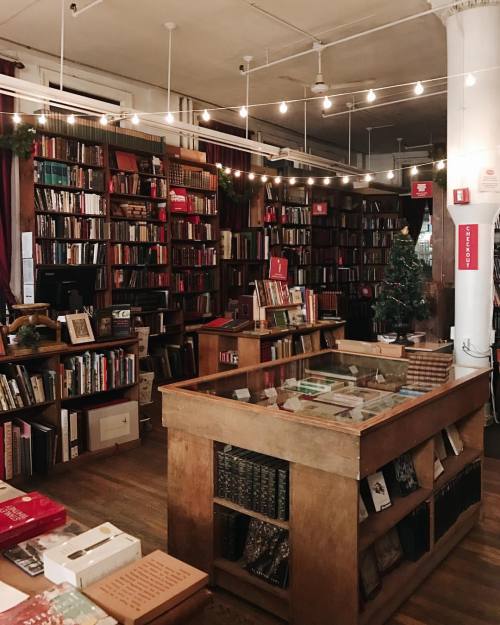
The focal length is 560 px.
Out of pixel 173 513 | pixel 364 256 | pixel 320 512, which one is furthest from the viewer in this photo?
pixel 364 256

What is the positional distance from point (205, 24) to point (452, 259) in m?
3.93

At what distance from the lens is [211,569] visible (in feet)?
9.20

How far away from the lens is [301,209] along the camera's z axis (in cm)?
996

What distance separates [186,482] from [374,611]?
41.5 inches

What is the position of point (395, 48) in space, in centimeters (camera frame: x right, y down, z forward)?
(170, -309, 658)

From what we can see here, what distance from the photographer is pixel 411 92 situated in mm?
8367

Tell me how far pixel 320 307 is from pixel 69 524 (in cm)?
814

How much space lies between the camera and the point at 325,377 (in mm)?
3479

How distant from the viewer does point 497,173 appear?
503cm

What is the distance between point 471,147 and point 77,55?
15.5 feet

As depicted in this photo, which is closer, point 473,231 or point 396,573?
point 396,573

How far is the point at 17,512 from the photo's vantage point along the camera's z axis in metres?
2.08

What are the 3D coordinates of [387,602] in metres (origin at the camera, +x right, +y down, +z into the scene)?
(0.63, 1.33, 2.57)

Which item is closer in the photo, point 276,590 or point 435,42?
point 276,590

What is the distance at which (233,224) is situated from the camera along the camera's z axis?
909 centimetres

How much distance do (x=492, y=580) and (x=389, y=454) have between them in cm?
108

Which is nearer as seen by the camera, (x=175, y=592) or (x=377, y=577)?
(x=175, y=592)

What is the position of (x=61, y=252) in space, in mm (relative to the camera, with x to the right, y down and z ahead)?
(-2155, -686, 6426)

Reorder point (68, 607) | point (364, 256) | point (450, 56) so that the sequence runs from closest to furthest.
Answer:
1. point (68, 607)
2. point (450, 56)
3. point (364, 256)

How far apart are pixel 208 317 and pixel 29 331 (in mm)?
4274

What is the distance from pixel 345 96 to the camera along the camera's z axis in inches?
336

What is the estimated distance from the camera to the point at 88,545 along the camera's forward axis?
1.81m
